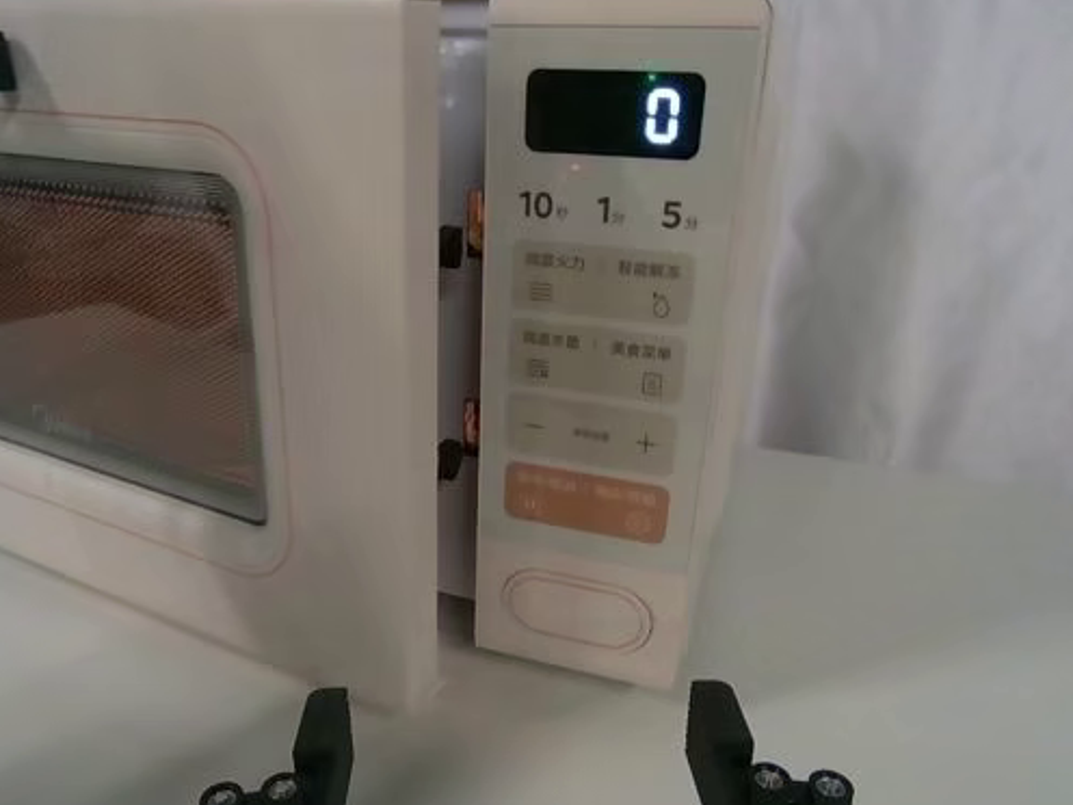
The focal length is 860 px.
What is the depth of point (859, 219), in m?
0.573
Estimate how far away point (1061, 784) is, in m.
0.307
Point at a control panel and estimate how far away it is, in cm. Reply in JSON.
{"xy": [600, 371], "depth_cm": 28.5}
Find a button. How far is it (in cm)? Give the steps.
Position in the image: (578, 606)
Opposite edges: (502, 595), (652, 625)
Size in pixels = sqrt((652 - 502)**2 + (625 - 595)**2) = 153 px
Real size ~ 5.8 cm
Distance = focal length * real size / size in pixels = 860 * 5.8 / 153 = 32.6 cm
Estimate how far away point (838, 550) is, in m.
0.448
